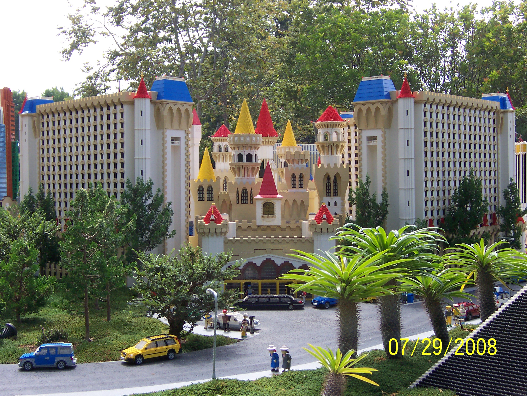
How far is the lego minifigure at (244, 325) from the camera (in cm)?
353.0
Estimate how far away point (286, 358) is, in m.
2.861
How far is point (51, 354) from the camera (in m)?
2.925
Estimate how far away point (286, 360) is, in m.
2.861
